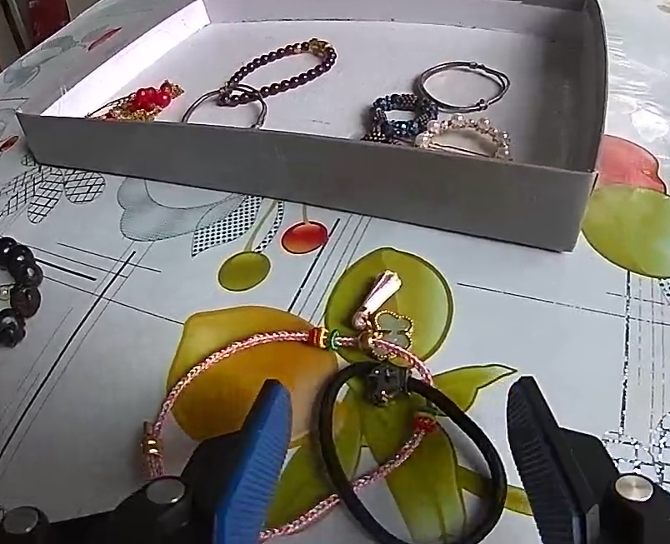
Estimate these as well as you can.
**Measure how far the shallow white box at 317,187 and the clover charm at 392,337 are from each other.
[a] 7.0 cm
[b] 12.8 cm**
a

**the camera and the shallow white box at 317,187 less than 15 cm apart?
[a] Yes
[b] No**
b

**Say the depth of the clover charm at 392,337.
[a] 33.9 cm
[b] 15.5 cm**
b

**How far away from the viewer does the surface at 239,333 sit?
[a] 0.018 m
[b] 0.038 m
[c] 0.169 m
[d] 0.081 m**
c

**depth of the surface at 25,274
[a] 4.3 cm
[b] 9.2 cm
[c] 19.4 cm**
c

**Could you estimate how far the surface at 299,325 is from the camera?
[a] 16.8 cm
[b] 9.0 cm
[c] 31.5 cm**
a

